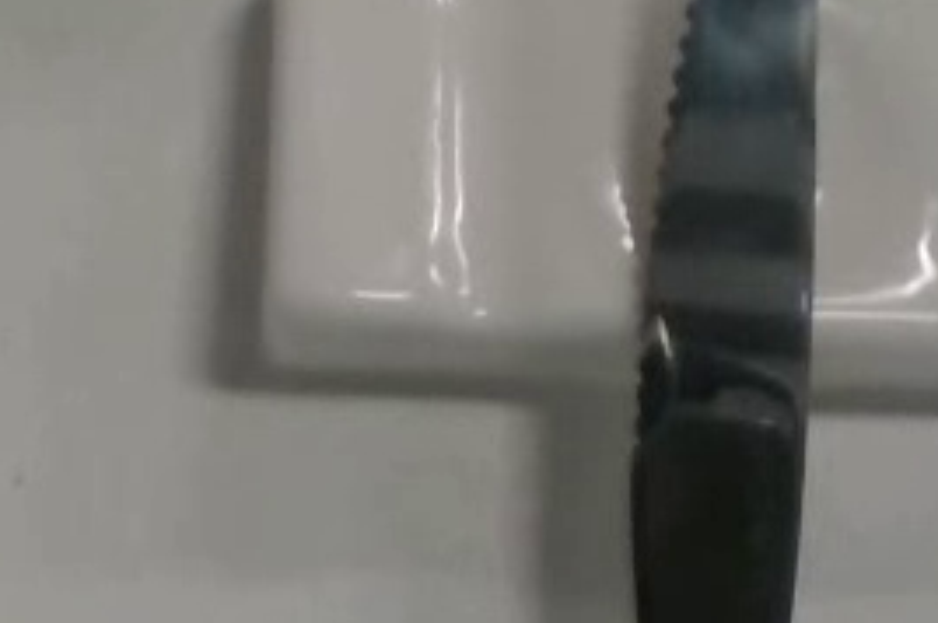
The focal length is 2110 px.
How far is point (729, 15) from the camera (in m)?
0.219
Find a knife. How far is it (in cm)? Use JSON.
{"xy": [733, 211], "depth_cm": 21.6}
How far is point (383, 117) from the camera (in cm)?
21.9
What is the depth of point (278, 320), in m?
0.217
